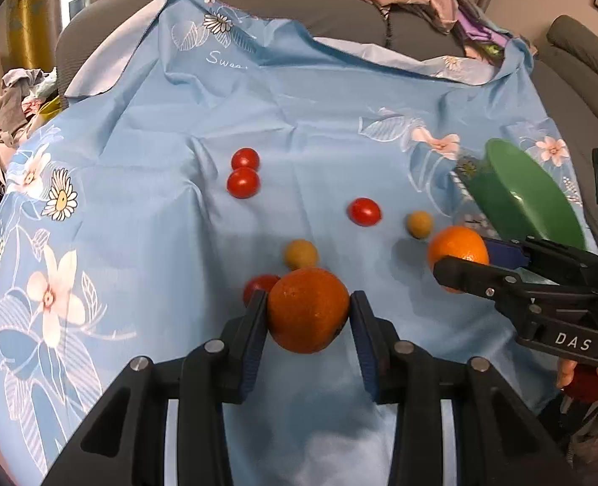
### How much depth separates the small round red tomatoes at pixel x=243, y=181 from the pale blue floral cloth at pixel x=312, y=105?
108 mm

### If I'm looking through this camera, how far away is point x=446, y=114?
380 mm

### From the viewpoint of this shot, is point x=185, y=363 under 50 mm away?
no

